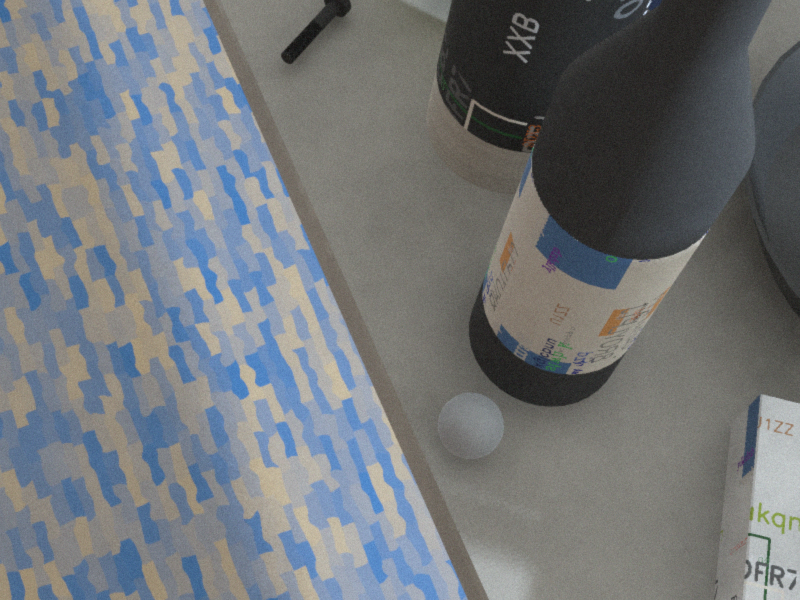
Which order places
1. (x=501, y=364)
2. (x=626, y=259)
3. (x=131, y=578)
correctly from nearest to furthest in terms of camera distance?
(x=626, y=259) < (x=501, y=364) < (x=131, y=578)

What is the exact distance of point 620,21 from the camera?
54.0 cm

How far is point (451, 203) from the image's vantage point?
0.650m

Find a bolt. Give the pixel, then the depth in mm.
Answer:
(315, 28), 677 mm

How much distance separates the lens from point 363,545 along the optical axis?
1.359 meters

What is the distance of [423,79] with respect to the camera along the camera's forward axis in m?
0.683

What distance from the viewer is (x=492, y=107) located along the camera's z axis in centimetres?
59.6

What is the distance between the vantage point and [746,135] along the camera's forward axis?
43.7 cm

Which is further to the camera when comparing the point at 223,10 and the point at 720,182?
the point at 223,10

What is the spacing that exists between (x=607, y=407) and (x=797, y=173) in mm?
181

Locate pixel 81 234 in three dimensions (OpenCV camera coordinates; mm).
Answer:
(-379, -78, 1489)

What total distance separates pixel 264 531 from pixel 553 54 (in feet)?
2.969

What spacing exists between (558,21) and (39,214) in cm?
108.4

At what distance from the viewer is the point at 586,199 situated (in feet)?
1.476

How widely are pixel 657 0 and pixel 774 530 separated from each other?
319mm

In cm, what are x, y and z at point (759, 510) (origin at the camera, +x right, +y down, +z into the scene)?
(15.8, 9.3, 55.0)

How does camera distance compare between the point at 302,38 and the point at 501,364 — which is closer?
the point at 501,364

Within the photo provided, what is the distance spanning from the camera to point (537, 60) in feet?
1.825
